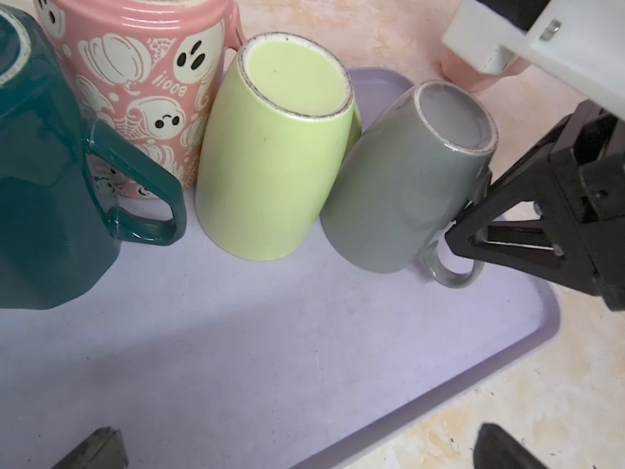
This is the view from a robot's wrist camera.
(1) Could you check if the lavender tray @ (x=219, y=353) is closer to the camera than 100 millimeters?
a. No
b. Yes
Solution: a
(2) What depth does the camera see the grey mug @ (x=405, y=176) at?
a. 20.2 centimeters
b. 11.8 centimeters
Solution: a
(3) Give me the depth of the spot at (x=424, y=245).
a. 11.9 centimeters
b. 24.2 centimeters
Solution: b
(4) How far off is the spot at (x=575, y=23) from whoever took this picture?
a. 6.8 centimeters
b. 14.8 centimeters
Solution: b
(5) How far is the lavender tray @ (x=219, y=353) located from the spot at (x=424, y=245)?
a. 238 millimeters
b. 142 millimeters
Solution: b
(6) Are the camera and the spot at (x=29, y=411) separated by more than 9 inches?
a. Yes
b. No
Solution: b
